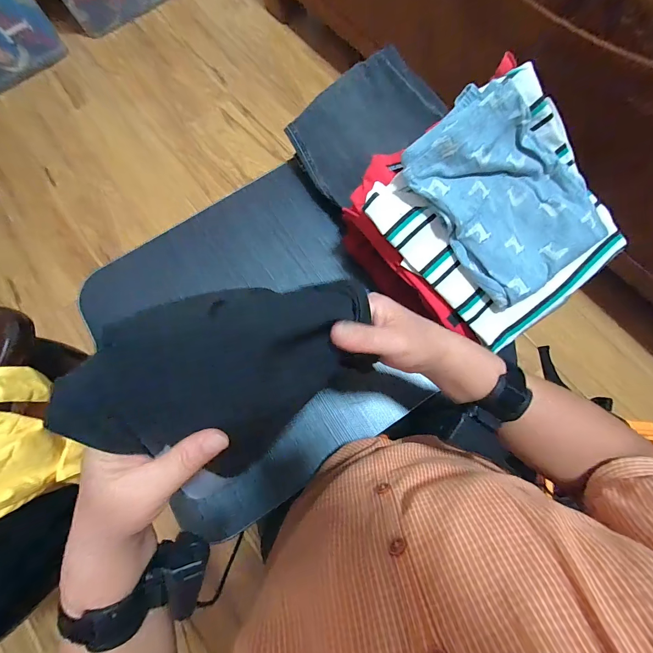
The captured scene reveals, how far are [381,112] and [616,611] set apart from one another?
0.613m

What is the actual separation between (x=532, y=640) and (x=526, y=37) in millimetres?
886

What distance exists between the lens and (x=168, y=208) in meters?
0.974

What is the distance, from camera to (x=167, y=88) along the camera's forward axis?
1039 mm

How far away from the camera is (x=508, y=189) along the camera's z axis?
38.2cm

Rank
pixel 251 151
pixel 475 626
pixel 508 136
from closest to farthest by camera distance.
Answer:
pixel 475 626
pixel 508 136
pixel 251 151

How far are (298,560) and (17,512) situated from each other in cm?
39.4

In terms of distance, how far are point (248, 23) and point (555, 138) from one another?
4.030 feet

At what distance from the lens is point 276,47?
108.0cm

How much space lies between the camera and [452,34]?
65.6 cm

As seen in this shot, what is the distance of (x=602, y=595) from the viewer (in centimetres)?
17.3

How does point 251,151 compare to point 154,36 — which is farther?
point 154,36

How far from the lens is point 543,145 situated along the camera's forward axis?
37.9cm

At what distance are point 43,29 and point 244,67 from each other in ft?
2.126

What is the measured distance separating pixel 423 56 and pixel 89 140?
100.8cm

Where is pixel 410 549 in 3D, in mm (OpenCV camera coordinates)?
(57, 152, 223)

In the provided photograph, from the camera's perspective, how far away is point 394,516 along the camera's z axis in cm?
25.7

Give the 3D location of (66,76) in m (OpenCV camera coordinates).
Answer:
(-0.873, -0.838, 1.097)

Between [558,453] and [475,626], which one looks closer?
[475,626]

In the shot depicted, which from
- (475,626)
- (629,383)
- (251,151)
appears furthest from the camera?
(251,151)

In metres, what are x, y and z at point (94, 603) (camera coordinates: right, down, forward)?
(-0.165, 0.196, 0.232)

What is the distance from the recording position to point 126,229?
96.2 centimetres

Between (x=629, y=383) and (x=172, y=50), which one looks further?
(x=172, y=50)
